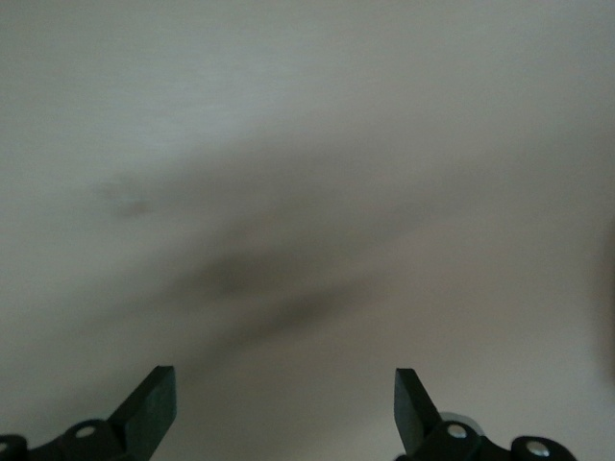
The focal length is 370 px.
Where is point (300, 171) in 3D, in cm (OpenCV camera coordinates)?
(-0.7, -4.6, 27.1)

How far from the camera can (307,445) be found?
13.12 inches

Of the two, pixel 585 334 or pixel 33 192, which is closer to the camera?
pixel 33 192

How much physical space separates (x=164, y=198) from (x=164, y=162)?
0.024 m

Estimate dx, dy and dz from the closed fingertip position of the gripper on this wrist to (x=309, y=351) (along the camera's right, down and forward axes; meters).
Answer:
(0.010, 0.035, 0.146)

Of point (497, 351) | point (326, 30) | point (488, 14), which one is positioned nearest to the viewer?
point (326, 30)

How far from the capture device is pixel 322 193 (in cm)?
27.9

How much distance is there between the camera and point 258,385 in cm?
30.8

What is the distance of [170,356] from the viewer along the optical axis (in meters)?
0.285

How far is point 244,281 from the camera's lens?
283mm

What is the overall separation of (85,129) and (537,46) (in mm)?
332

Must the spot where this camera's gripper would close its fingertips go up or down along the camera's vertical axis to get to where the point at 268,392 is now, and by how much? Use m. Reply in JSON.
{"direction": "down", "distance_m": 0.070}

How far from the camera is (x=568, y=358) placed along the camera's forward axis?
0.376 m

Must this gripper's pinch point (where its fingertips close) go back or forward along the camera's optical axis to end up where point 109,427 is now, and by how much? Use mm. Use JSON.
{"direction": "back", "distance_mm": 58}

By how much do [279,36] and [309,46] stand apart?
21 millimetres

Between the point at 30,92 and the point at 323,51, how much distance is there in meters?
0.185

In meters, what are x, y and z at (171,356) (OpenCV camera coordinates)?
(-0.107, 0.094, 0.285)

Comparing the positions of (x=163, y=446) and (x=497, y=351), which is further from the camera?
(x=497, y=351)

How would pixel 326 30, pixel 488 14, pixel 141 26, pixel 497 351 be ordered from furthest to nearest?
pixel 497 351
pixel 488 14
pixel 326 30
pixel 141 26

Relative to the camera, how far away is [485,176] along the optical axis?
11.96 inches

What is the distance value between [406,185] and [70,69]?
240 millimetres

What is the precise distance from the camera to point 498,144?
11.78 inches

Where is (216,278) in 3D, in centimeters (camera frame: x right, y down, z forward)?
(-7.0, 3.2, 27.8)

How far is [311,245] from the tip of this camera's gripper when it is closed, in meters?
0.135

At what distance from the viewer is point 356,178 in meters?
0.281

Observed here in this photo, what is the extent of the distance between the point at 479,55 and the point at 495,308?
0.217 metres

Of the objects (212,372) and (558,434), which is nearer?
(212,372)
